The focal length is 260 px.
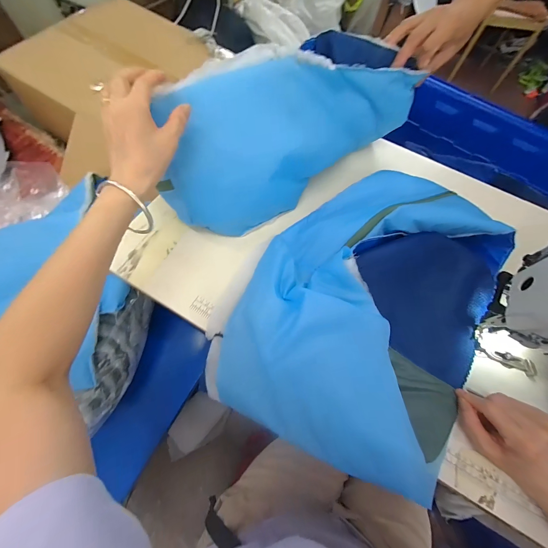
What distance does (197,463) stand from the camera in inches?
35.91

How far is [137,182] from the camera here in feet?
0.929

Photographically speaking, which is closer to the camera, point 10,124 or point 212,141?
point 212,141

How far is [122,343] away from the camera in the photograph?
0.491 meters

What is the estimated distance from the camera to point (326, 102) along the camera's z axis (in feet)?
1.315

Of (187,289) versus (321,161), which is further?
(321,161)

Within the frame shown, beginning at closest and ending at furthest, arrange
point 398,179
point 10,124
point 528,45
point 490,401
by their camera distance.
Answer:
point 490,401
point 398,179
point 10,124
point 528,45

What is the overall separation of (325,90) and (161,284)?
0.383 metres

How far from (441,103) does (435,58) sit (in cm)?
52.6

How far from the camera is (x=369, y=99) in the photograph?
44.3cm

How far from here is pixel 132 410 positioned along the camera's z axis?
0.523 meters

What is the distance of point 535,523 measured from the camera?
314 mm

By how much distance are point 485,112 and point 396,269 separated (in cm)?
77.3

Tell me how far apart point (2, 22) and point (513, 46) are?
2.522 metres

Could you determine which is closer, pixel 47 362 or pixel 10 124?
pixel 47 362

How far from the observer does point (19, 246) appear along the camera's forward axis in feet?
1.769

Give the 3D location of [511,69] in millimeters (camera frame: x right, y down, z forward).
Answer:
(1332, -1147, 1474)

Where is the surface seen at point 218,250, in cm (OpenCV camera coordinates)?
(-9.4, -3.9, 44.4)

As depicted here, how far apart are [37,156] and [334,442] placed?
0.944 metres

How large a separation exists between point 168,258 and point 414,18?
21.51 inches

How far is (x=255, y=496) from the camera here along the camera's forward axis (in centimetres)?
42.8

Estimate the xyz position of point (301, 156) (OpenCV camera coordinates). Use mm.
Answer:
(44, -188, 423)

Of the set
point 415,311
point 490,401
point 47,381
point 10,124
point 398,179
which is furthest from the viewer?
point 10,124
